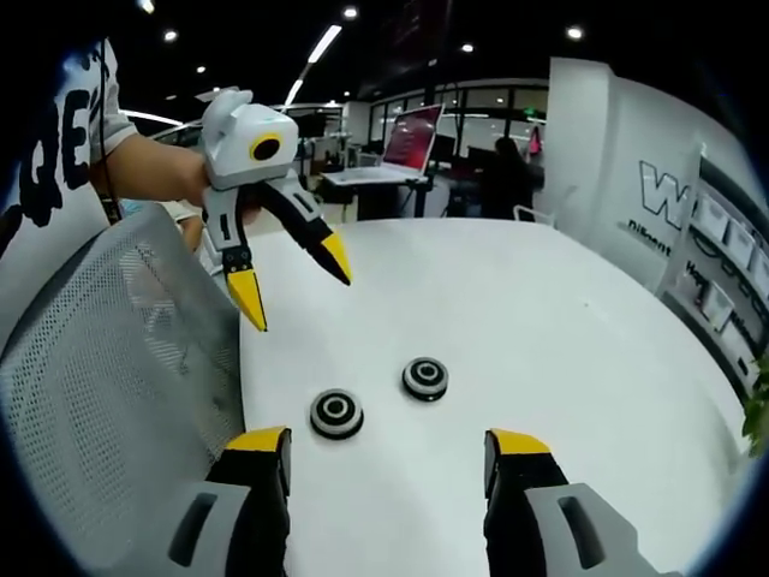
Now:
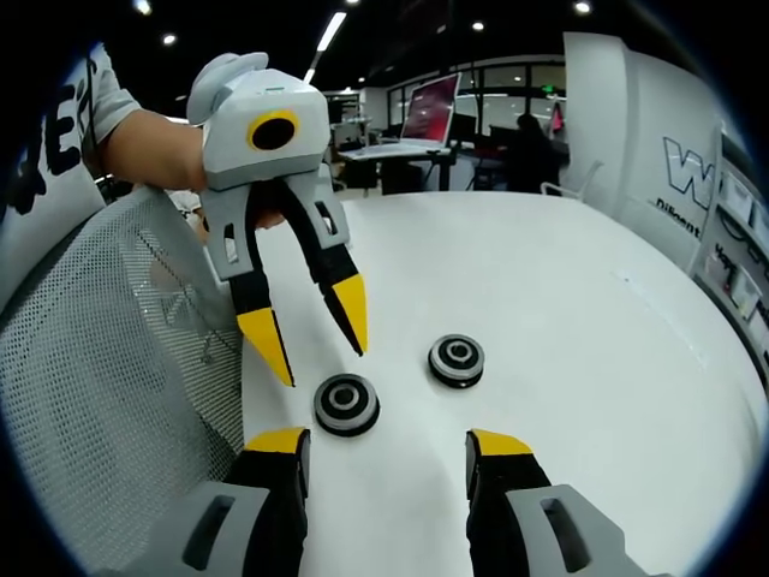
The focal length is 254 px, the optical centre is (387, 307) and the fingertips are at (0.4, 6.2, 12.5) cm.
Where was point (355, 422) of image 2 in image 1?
[343, 428]
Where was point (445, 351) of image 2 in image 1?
[416, 371]
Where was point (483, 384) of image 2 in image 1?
[447, 398]
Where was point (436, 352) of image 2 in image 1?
[409, 372]
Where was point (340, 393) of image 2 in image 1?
[332, 404]
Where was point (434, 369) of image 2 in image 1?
[406, 385]
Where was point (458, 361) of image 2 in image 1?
[427, 379]
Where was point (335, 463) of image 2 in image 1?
[322, 463]
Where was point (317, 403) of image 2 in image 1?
[313, 411]
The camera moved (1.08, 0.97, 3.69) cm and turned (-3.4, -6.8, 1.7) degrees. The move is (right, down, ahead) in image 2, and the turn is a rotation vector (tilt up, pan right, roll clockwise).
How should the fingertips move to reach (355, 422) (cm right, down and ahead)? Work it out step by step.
Match in image 1: (343, 428)
Lens distortion: small
Corrected for the turn = (343, 428) rotated by (3.4, 6.8, -1.7) degrees = (378, 409)
Parallax in x = 378 - 355 = 23 px
Pixels from centre = 378 - 387 = -9 px
Depth = (focal length * move right - pixels from centre * move ahead) / parallax = (254 * 1.08 - (-9) * 3.69) / 23 = (274.32 - (-33.21)) / 23 = 307.53 / 23 = 13.4 cm
Right of the camera: about -1.8 cm
Down from the camera: about 6.5 cm
Offset = (right, down, depth) - fingertips = (-1.8, 6.5, 13.4) - (0.4, 6.2, 12.5) = (-2.2, 0.3, 0.9) cm
Between the fingers? maybe
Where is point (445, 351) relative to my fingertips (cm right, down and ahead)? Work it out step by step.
Match in image 1: (416, 371)
Lens distortion: small
Corrected for the turn = (416, 371) rotated by (3.4, 6.8, -1.7) degrees = (448, 355)
Parallax in y = 355 - 351 = 4 px, too small to triangulate
Estimated depth: about 18.4 cm
Right of the camera = (x - centre x) * depth / focal length = (445 - 387) * 18.4 / 254 = 4.2 cm
Down from the camera = (y - centre y) * depth / focal length = (351 - 307) * 18.4 / 254 = 3.2 cm
Offset = (right, down, depth) - fingertips = (4.2, 3.2, 18.4) - (0.4, 6.2, 12.5) = (3.8, -3.0, 5.9) cm
Between the fingers? no
